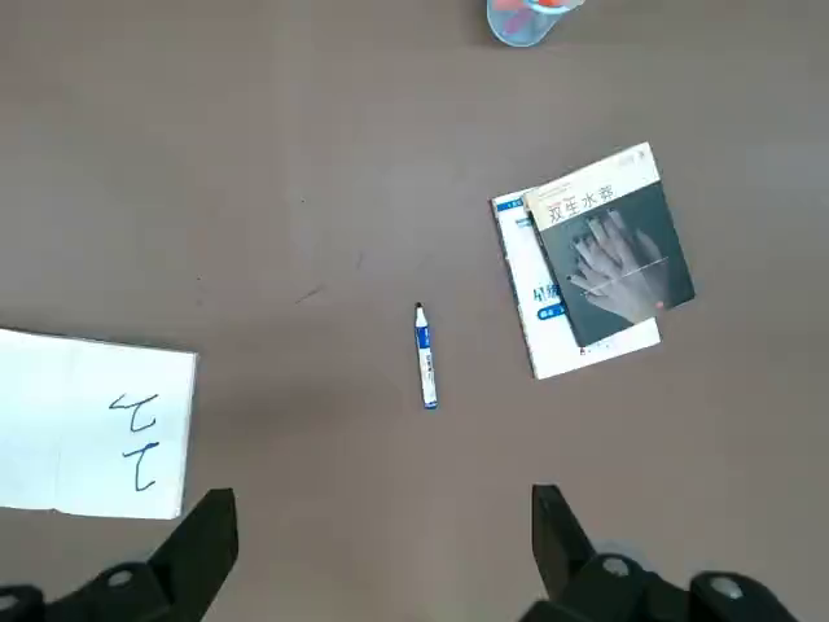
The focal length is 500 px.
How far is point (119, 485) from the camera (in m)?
0.603
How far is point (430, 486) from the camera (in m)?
0.657
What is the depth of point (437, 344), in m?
0.638
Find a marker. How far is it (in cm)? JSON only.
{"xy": [421, 327], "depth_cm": 62.7}
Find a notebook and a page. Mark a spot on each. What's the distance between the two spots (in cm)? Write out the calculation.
Notebook: at (93, 411), depth ≈ 59.1 cm
Page: at (131, 395), depth ≈ 59.6 cm
Offset in the image plane ≈ 4.6 cm
Depth offset = 59.6 - 59.1 = 0.5 cm
Distance = sqrt(offset in the image plane^2 + depth offset^2) = sqrt(4.6^2 + 0.5^2) = 4.6 cm
